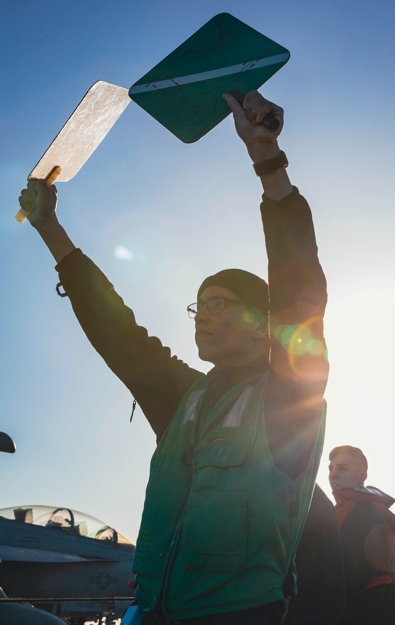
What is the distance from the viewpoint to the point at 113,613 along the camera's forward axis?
981 centimetres

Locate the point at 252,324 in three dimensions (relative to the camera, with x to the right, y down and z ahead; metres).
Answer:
(0.30, 0.07, 2.31)

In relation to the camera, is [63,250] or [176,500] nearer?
[176,500]

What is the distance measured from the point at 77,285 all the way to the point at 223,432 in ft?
3.98

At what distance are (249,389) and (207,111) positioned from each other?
4.45ft

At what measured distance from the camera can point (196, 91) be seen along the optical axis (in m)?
2.07

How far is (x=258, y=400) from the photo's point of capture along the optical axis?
177 centimetres

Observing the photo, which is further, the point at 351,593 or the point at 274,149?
the point at 351,593

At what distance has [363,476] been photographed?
4.66m

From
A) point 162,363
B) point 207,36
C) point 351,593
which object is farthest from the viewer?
point 351,593

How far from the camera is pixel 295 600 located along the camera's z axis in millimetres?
1871

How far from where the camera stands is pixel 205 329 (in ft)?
7.47

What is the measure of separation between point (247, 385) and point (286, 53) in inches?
58.9

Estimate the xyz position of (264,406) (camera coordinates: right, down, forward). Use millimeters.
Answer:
(270, 379, 1724)

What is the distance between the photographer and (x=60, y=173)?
2664 millimetres

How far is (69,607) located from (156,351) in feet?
41.5

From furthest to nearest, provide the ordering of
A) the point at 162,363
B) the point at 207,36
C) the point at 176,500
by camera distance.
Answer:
1. the point at 162,363
2. the point at 207,36
3. the point at 176,500

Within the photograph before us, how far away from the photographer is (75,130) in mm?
2523

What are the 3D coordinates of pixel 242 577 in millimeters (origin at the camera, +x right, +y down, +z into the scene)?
(149, 880, 1413)

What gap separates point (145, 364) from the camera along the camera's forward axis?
2.39 metres

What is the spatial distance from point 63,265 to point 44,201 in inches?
19.3

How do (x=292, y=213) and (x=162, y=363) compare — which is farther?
(x=162, y=363)

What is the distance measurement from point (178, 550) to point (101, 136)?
7.57 ft
